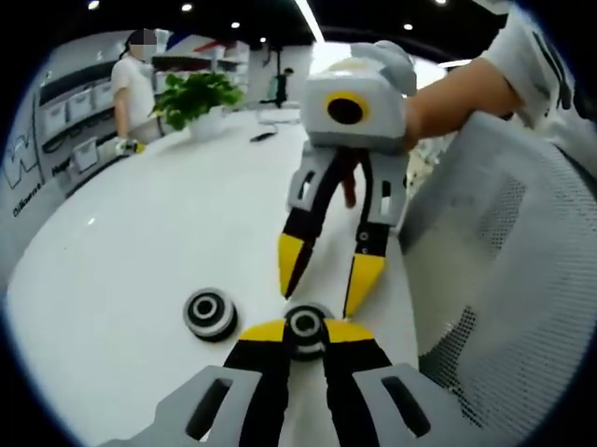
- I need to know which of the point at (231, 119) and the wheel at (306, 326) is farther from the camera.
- The point at (231, 119) is further.
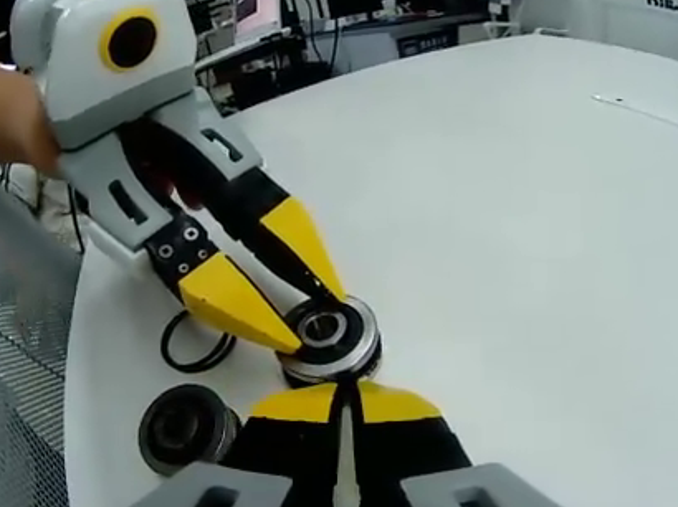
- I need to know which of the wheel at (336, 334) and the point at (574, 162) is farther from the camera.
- The point at (574, 162) is further.
